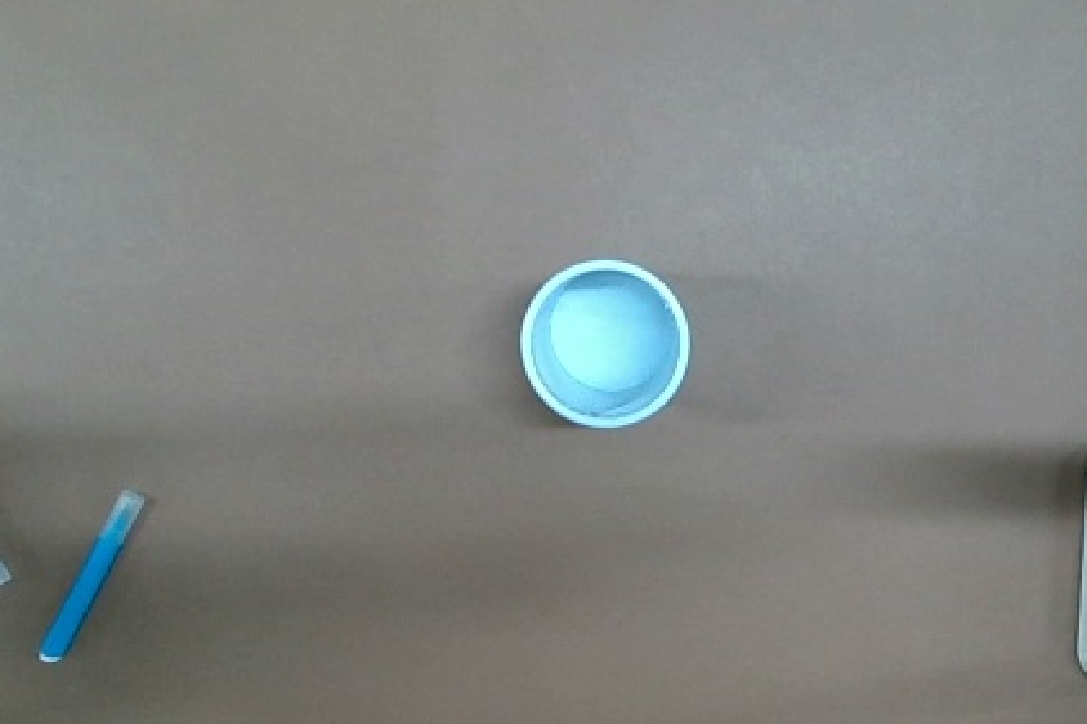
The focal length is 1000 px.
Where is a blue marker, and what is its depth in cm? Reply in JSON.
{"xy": [91, 573], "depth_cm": 65.4}
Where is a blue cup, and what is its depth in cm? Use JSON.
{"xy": [606, 343], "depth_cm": 62.1}
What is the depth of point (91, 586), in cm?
65.5
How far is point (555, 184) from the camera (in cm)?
61.4
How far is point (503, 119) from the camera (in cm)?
60.9
